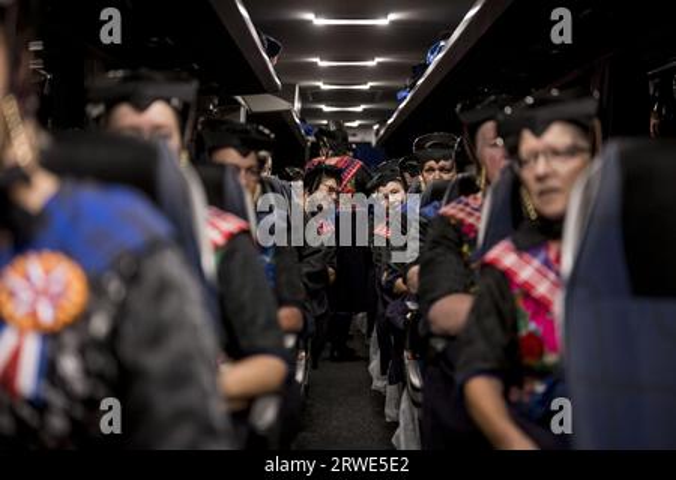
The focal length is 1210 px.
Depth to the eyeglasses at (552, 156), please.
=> ~2.6 meters.
